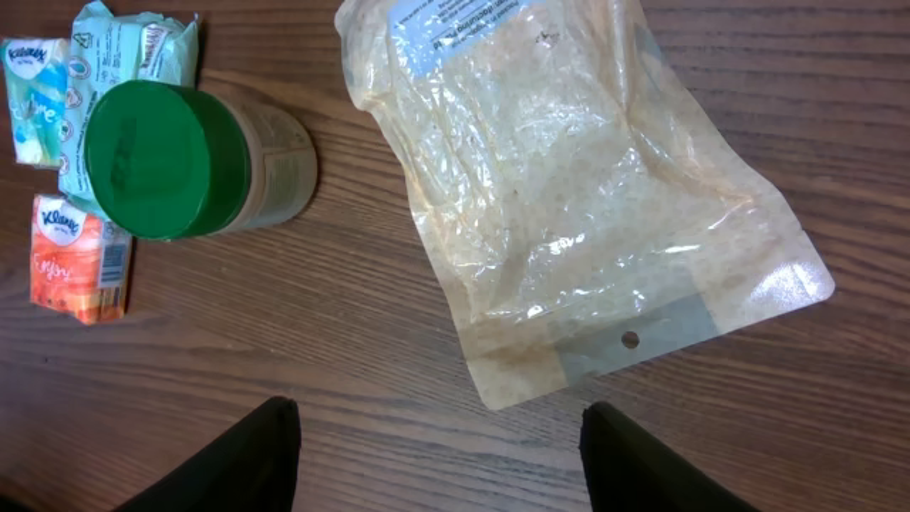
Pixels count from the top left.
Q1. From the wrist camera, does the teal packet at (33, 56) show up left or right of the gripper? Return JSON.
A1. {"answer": "left"}

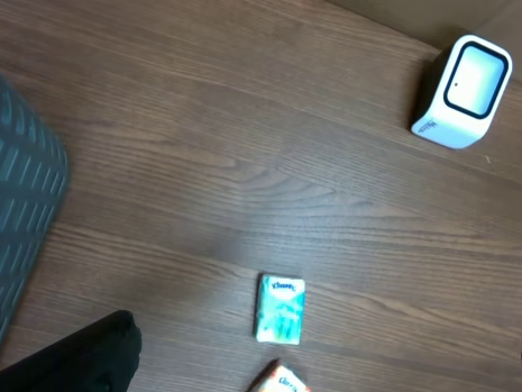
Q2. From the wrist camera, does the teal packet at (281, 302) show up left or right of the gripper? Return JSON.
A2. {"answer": "left"}

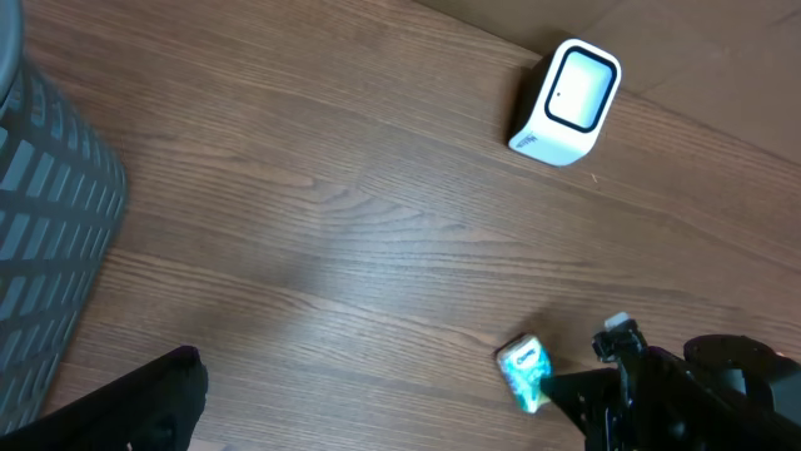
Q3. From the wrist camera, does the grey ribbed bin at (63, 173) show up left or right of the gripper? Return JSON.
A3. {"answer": "left"}

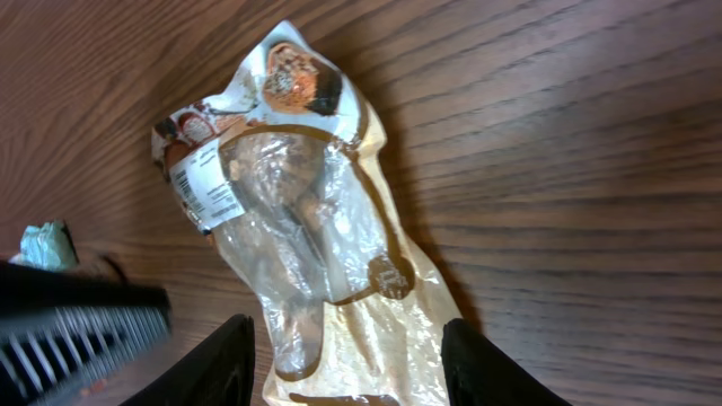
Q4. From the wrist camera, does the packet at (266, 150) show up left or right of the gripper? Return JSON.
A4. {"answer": "left"}

